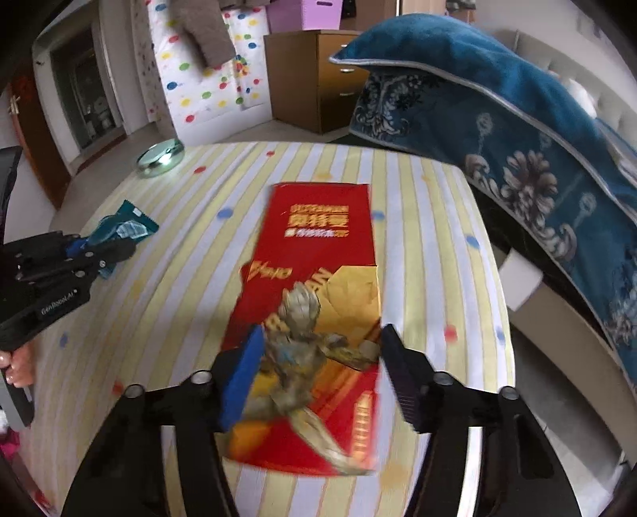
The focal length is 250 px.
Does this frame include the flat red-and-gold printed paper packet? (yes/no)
yes
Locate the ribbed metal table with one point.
There isn't a ribbed metal table in this view.
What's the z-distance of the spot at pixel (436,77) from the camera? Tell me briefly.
Around 9.4 inches.
